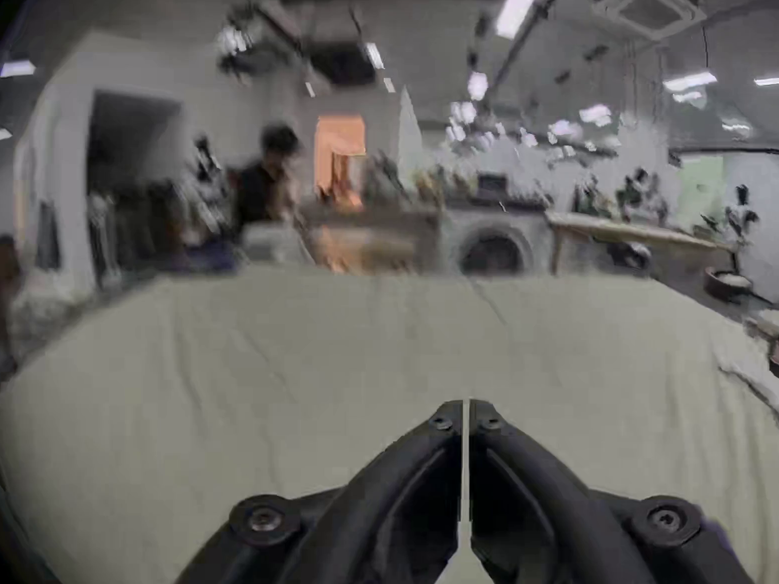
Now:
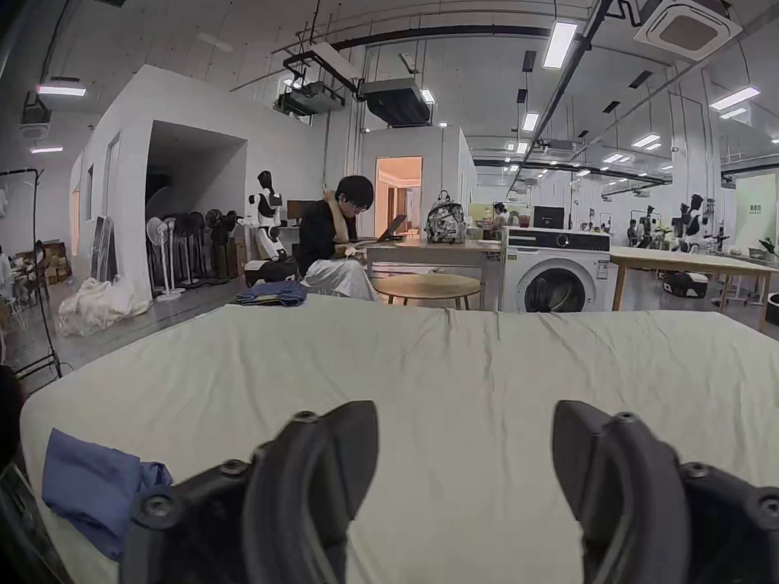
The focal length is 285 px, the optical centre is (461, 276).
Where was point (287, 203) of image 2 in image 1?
[226, 171]
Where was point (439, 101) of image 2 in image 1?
[385, 61]
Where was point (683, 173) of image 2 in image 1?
[630, 148]
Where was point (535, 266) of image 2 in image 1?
[472, 231]
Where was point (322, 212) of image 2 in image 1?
[258, 175]
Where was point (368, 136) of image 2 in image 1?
[310, 98]
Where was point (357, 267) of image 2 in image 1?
[294, 234]
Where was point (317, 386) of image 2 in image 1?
[247, 359]
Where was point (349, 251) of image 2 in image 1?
[286, 218]
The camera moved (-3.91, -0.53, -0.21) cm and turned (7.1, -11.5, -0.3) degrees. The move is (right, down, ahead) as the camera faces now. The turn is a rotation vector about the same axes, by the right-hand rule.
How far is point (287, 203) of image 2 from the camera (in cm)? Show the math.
Match in image 1: (226, 171)
Lens distortion: too large to triangulate
Depth by eye ≈ 461.0 cm
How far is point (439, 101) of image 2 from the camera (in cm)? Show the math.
Match in image 1: (385, 61)
Lens distortion: too large to triangulate
Depth by eye ≈ 742.1 cm
